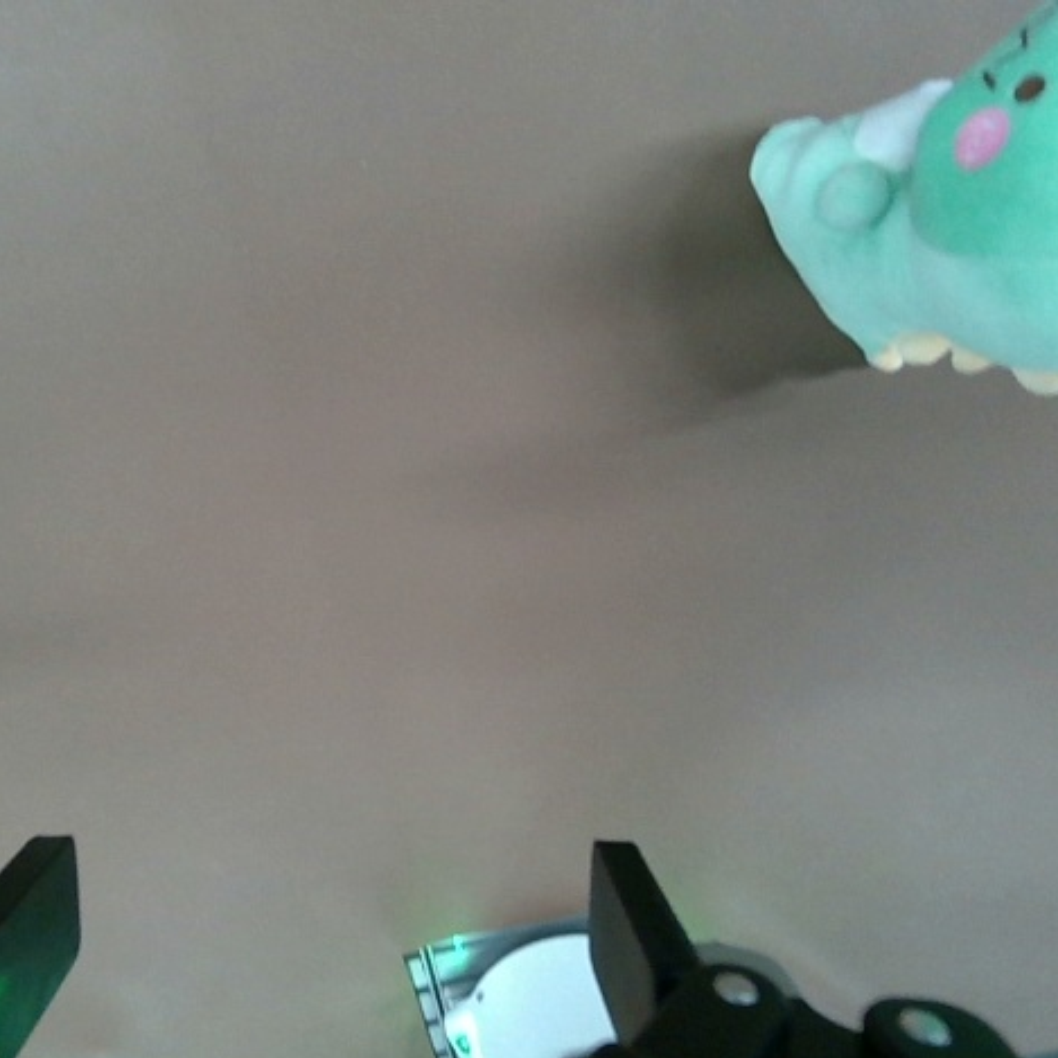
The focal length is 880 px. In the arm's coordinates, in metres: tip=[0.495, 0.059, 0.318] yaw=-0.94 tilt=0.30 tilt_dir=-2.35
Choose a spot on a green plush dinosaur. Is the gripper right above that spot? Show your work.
Green plush dinosaur: at (959, 204)
Where the gripper would land: (340, 410)
Gap right in the picture ~ 0.215 m
Gap up in the picture ~ 0.106 m
Picture right, in the arm's axes = (cos(yaw), sin(yaw)) = (cos(-0.94), sin(-0.94)) = (0.590, -0.808)
Picture up, in the arm's axes = (-sin(yaw), cos(yaw)) = (0.808, 0.590)
Move = gap right * picture right + gap up * picture up = 0.215 * (0.590, -0.808) + 0.106 * (0.808, 0.590) = (0.212, -0.111) m
Target = tip + move = (0.495, 0.059) + (0.212, -0.111) = (0.707, -0.052) m
Length of the move = sqrt(0.212**2 + (-0.111)**2) = 0.239 m
Lined up (within 0.02 m)? 0.239 >= 0.02, so no
